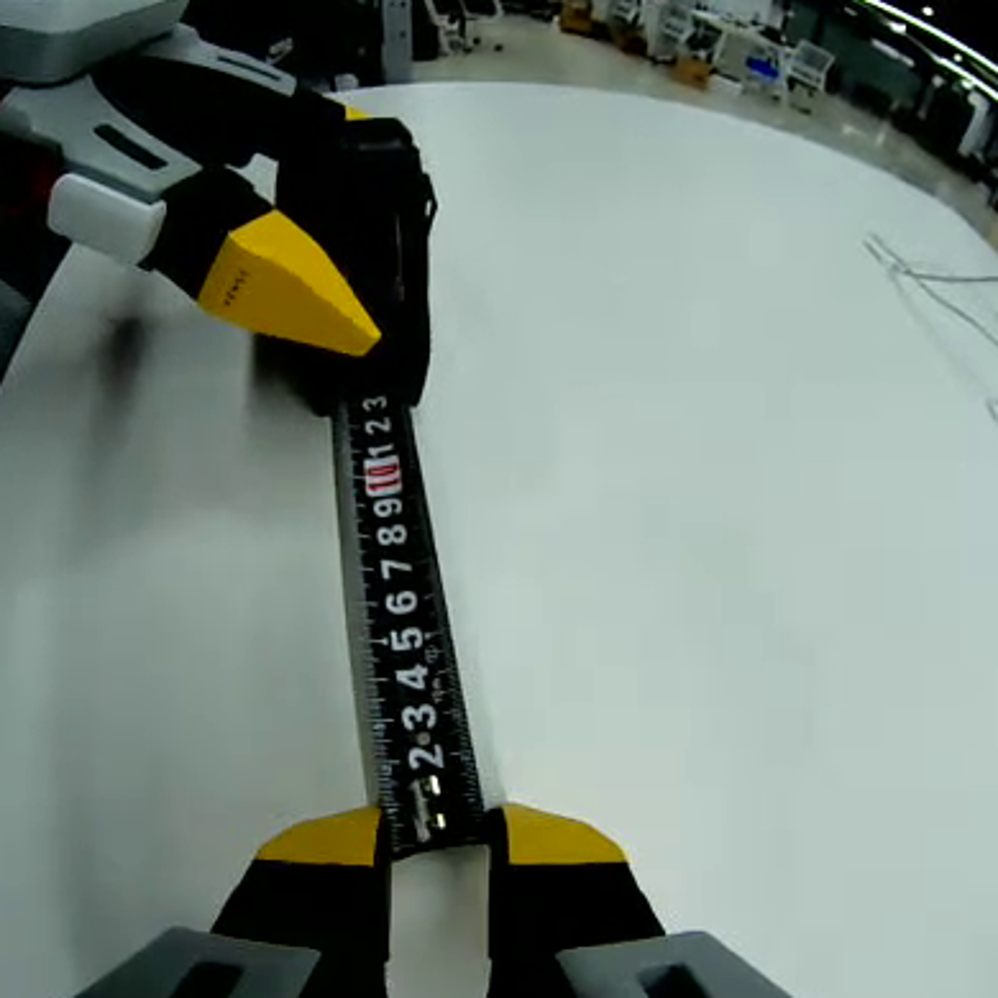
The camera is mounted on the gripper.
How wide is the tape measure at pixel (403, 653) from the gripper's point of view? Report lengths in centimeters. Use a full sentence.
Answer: Edge to edge, the tape measure at pixel (403, 653) spans 2.3 centimeters.
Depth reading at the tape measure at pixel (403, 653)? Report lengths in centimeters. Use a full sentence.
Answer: The distance between the camera and the tape measure at pixel (403, 653) comes out to 12.1 centimeters.
